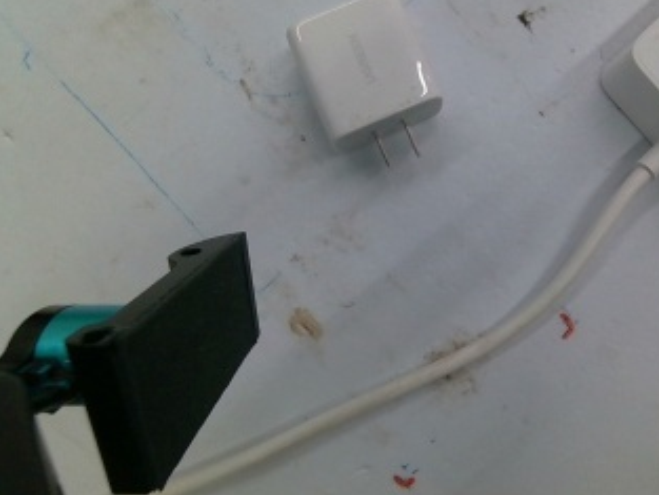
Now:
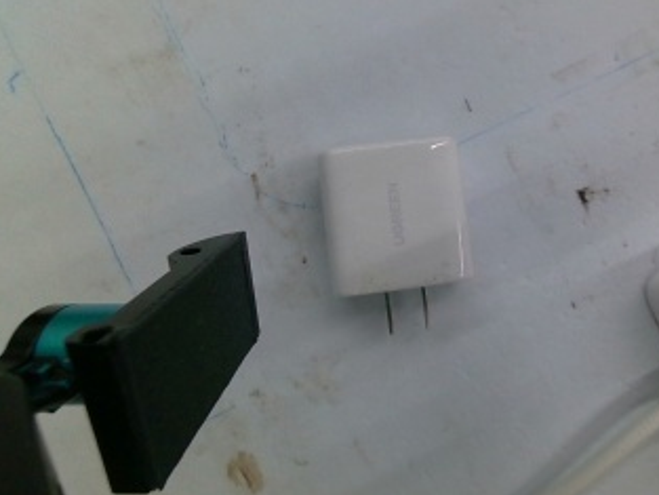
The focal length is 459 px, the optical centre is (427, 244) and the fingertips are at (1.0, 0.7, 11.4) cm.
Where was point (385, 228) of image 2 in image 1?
[356, 73]
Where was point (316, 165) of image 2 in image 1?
[292, 57]
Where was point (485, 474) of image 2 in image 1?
[506, 275]
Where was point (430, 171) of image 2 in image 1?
[380, 15]
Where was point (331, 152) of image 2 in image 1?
[296, 27]
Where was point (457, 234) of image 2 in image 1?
[416, 62]
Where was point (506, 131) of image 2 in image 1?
out of view
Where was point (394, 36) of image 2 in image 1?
out of view
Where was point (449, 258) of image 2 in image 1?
[414, 82]
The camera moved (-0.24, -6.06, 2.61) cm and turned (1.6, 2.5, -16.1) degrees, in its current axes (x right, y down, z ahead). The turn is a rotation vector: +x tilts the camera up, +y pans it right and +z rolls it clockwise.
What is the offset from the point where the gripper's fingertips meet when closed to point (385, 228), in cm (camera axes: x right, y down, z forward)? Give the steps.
In image 1: (356, 73)
Lens distortion: small
With the camera's turn undone = (356, 73) rotated by (-1.6, -2.5, 16.1) degrees = (385, 71)
Disparity in y = 71 - 228 = -157 px
Pixels from centre = 71 - 244 = -173 px
Depth = (focal length * move down - pixels from centre * move ahead) / disparity = (459 * (-6.06) - (-173) * 2.61) / (-157) = (-2781.54 - (-451.53)) / (-157) = -2330.01 / (-157) = 14.8 cm
Right of the camera = (x - centre x) * depth / focal length = (385 - 427) * 14.8 / 459 = -1.4 cm
Down from the camera = (y - centre y) * depth / focal length = (228 - 244) * 14.8 / 459 = -0.5 cm
From the fingertips = (right, down, depth) - fingertips = (-1.4, -0.5, 14.8) - (1.0, 0.7, 11.4) = (-2.4, -1.2, 3.4) cm
Would the fingertips close on that exact spot? no
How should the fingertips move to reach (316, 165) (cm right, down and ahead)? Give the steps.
In image 1: (292, 57)
Lens distortion: small
With the camera's turn undone = (292, 57) rotated by (-1.6, -2.5, 16.1) degrees = (328, 37)
Disparity in y = 37 - 165 = -128 px
Pixels from centre = 37 - 244 = -207 px
Depth = (focal length * move down - pixels from centre * move ahead) / disparity = (459 * (-6.06) - (-207) * 2.61) / (-128) = (-2781.54 - (-540.27)) / (-128) = -2241.27 / (-128) = 17.5 cm
Right of the camera = (x - centre x) * depth / focal length = (316 - 427) * 17.5 / 459 = -4.2 cm
Down from the camera = (y - centre y) * depth / focal length = (165 - 244) * 17.5 / 459 = -3.0 cm
From the fingertips = (right, down, depth) - fingertips = (-4.2, -3.0, 17.5) - (1.0, 0.7, 11.4) = (-5.2, -3.7, 6.1) cm
Would the fingertips close on that exact spot? no
